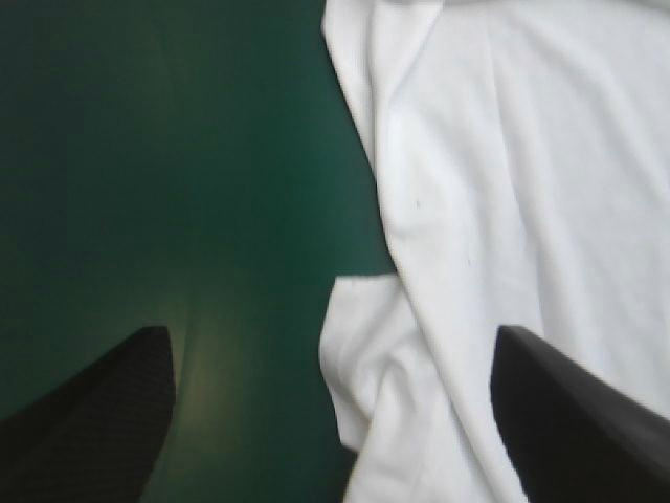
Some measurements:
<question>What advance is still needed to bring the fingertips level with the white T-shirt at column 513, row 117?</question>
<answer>0.241 m</answer>
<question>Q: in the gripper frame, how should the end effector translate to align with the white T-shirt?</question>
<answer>right 0.120 m and up 0.018 m</answer>
